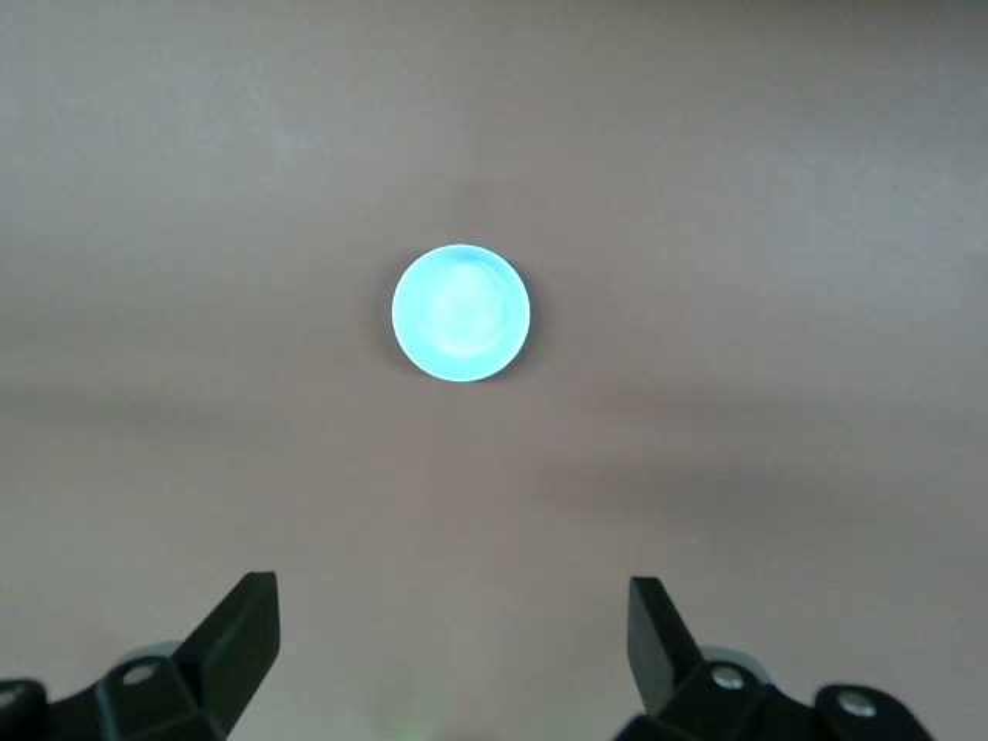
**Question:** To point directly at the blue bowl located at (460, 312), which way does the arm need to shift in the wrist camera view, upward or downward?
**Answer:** up

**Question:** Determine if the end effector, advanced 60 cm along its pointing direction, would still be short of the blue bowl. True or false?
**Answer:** false

